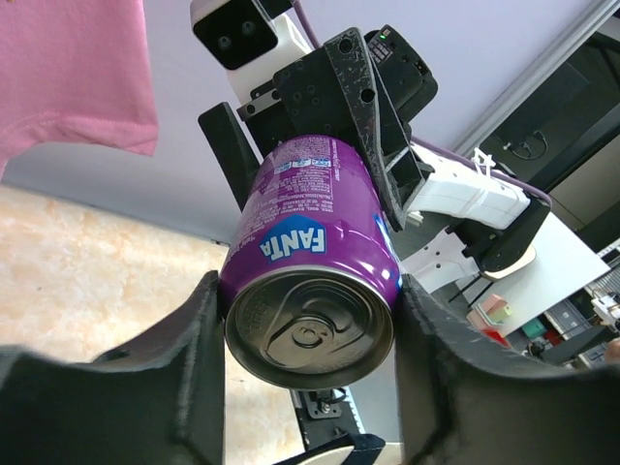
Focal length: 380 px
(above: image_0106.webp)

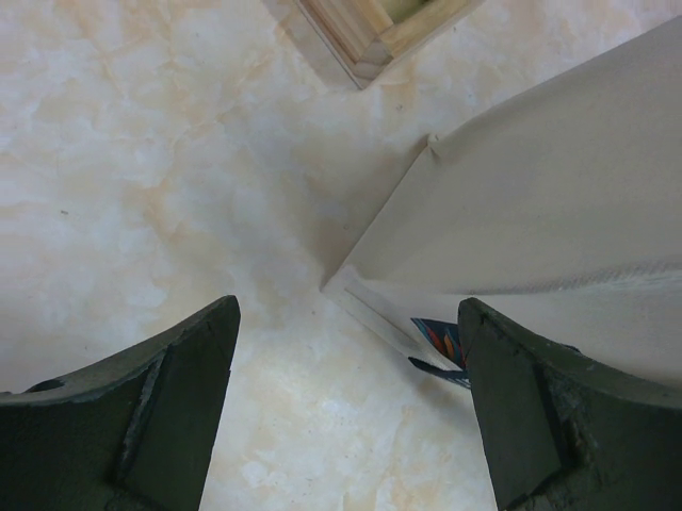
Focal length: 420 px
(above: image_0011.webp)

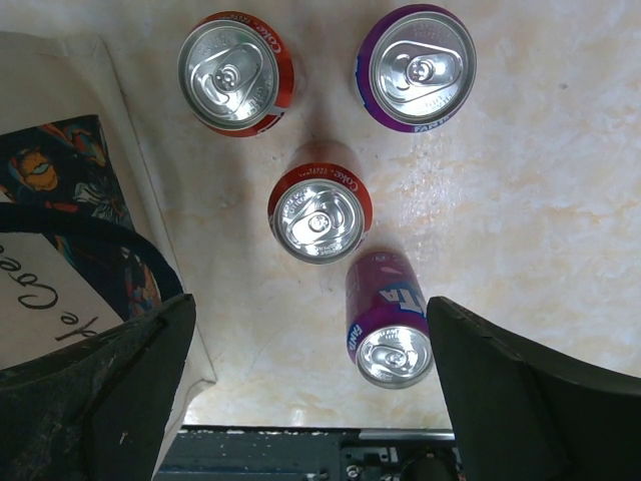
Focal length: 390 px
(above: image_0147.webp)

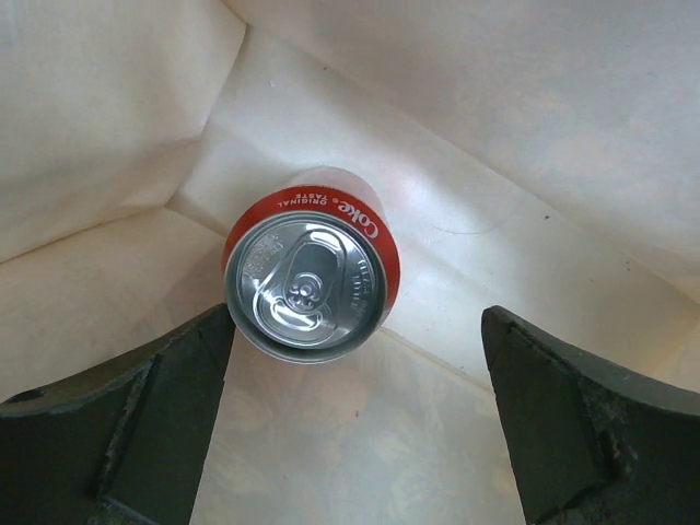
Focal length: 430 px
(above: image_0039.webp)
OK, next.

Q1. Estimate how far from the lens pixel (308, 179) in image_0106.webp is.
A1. Roughly 14.7 cm

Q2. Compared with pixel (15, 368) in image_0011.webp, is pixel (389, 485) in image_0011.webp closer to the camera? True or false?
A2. False

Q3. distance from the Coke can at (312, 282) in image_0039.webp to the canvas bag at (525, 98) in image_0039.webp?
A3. Roughly 11.2 cm

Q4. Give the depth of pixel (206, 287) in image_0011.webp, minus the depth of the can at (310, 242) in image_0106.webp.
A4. 14.5 cm

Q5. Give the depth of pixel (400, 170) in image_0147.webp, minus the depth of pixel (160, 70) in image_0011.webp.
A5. 7.5 cm

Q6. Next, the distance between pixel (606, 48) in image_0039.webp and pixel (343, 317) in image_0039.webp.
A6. Roughly 11.3 cm

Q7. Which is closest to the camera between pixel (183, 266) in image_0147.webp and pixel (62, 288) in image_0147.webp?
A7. Pixel (62, 288) in image_0147.webp

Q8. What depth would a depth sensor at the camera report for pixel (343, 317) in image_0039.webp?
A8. Roughly 13.4 cm

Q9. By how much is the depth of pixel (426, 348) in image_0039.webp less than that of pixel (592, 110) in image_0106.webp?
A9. 357.4 cm

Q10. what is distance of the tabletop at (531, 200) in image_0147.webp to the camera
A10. Roughly 33.7 cm

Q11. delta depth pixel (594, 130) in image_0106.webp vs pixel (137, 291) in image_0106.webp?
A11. Roughly 312.7 cm

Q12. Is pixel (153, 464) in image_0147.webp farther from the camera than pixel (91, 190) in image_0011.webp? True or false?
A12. False

